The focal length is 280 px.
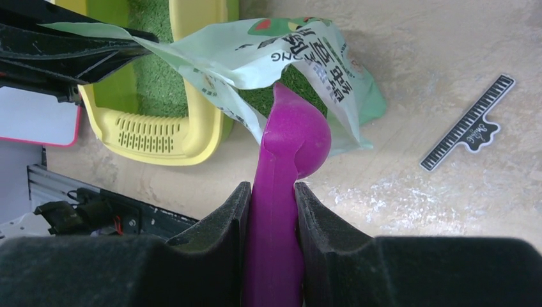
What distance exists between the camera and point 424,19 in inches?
14.39

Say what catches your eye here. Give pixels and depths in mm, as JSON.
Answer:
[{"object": "rigid scoop", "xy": [295, 137], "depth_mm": 173}]

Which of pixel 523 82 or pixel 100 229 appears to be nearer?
pixel 523 82

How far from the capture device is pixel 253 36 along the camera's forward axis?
29.8cm

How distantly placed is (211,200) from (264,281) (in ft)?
1.535

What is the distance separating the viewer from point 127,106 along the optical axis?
1.790 ft

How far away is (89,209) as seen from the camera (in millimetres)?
591

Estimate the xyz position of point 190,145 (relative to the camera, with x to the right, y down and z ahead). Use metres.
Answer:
(-0.126, -0.019, 0.408)

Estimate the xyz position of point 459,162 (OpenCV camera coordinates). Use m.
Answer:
(0.252, 0.005, 0.379)

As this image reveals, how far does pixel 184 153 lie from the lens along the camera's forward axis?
1.387 ft

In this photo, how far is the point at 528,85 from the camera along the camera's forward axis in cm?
33.8

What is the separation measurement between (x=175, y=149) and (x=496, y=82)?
447 millimetres

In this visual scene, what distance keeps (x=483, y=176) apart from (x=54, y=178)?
0.914 meters

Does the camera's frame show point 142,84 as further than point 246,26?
Yes

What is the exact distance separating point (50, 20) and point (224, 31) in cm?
14.6

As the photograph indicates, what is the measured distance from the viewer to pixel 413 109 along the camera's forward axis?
389mm

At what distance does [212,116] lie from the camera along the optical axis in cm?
39.8

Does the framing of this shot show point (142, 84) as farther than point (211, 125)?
Yes
